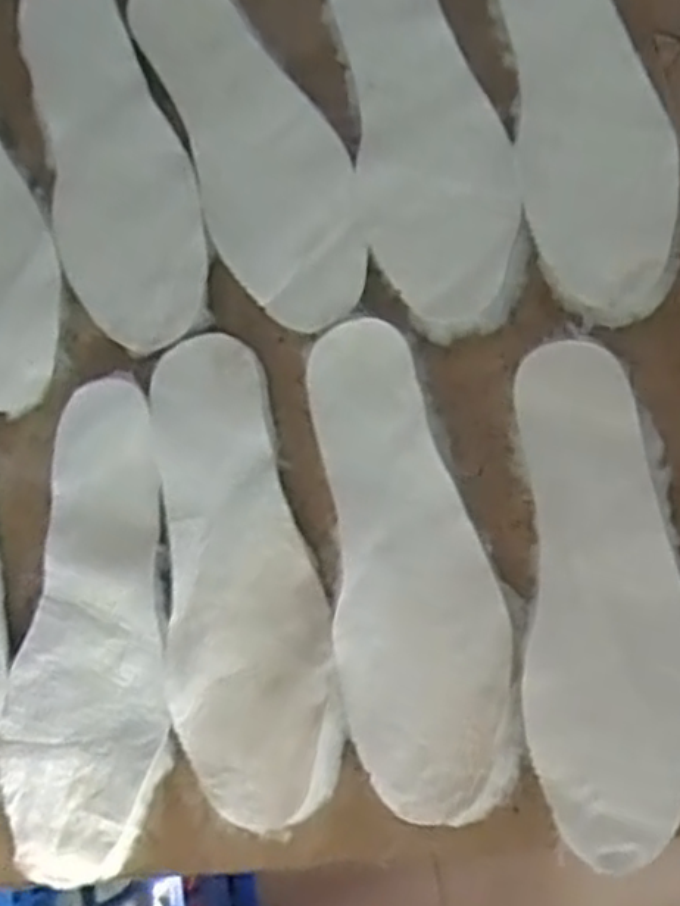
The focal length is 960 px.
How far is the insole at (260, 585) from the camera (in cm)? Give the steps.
Opposite edges: (209, 332), (272, 834)
Physical span ≈ 27.0 cm
Apparent span = √((272 - 209)² + (834 - 332)²) = 506 px
Depth = focal length × physical span / apparent span = 960 × 27.0 / 506 = 51.2 cm
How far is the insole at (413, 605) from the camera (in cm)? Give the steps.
Opposite edges: (391, 324), (442, 826)
Physical span ≈ 26.7 cm
Apparent span = √((442 - 391)² + (826 - 324)²) = 505 px
Depth = focal length × physical span / apparent span = 960 × 26.7 / 505 = 50.8 cm
